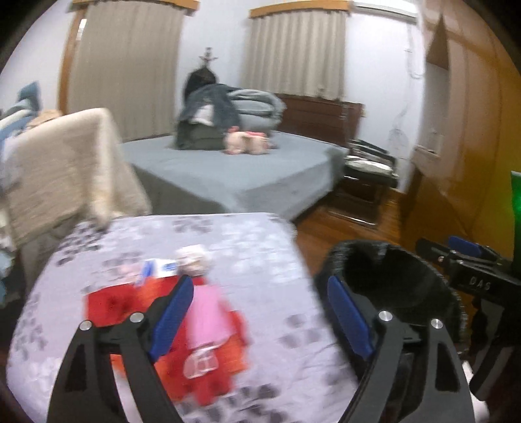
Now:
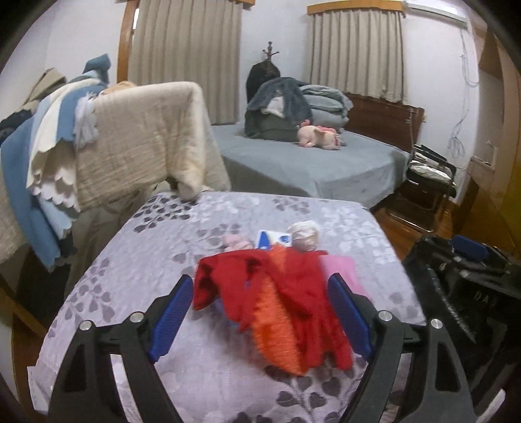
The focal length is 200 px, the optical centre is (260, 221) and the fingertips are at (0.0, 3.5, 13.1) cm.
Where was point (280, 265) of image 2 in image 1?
[149, 298]
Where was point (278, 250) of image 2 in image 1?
[148, 284]
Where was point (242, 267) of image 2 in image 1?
[106, 305]
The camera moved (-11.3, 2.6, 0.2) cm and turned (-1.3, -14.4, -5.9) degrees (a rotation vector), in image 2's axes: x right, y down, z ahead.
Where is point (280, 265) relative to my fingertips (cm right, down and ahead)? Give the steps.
In image 1: (149, 298)
Lens distortion: too large to triangulate
Depth ~ 23.3 cm
Right of the camera = (x - centre x) * depth / focal length = (280 - 260) * 23.3 / 200 = 2.3 cm
Down from the camera = (y - centre y) * depth / focal length = (265 - 221) * 23.3 / 200 = 5.1 cm
Offset = (right, down, depth) - fingertips = (2.3, 5.1, 23.3) - (0.0, 3.5, 13.1) = (2.3, 1.6, 10.2) cm
Is that point where the fingertips would close? no
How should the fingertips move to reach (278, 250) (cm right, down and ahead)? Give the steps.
In image 1: (148, 284)
Lens distortion: too large to triangulate
Depth ~ 24.9 cm
Right of the camera = (x - centre x) * depth / focal length = (278 - 260) * 24.9 / 200 = 2.2 cm
Down from the camera = (y - centre y) * depth / focal length = (250 - 221) * 24.9 / 200 = 3.6 cm
Offset = (right, down, depth) - fingertips = (2.2, 3.6, 24.9) - (0.0, 3.5, 13.1) = (2.2, 0.1, 11.8) cm
Is that point where the fingertips would close? no
